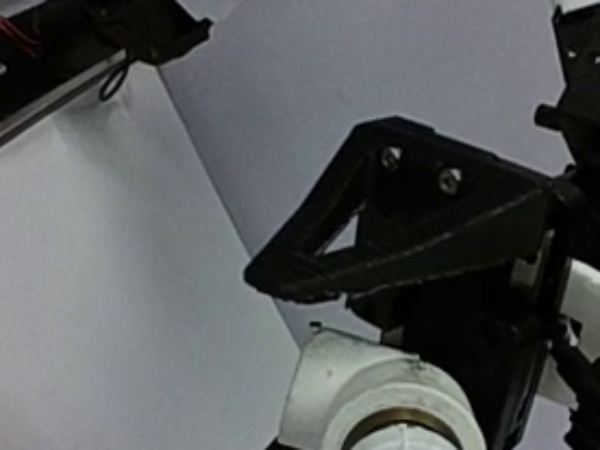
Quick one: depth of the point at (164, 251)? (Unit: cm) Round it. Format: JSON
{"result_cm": 72}

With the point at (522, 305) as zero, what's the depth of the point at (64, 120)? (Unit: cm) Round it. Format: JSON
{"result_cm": 42}

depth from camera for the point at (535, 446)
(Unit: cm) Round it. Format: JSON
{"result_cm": 92}

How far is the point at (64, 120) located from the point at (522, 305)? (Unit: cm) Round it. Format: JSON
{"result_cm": 52}

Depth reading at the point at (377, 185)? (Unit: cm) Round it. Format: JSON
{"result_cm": 21}

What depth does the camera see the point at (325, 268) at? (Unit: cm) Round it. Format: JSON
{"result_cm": 17}

